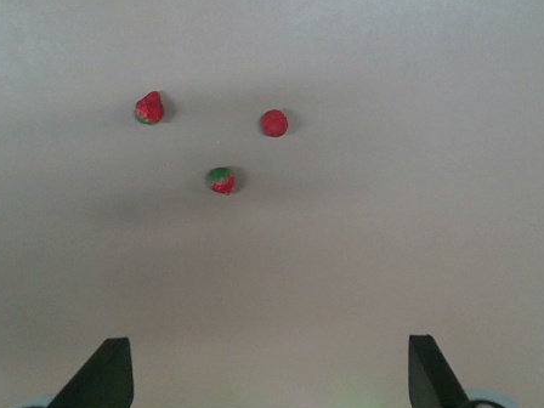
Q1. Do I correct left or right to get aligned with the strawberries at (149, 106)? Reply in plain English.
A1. Relative to the end effector, the strawberries at (149, 106) falls on the left.

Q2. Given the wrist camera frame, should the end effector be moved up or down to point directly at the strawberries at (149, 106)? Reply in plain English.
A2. Aiming the end effector at the strawberries at (149, 106) requires, in the camera image, a move up.

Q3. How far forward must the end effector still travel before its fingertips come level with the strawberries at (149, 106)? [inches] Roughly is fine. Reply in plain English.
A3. Measured along the approach axis, the fingertips are short of the strawberries at (149, 106) by 16 inches.

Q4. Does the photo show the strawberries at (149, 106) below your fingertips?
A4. No.

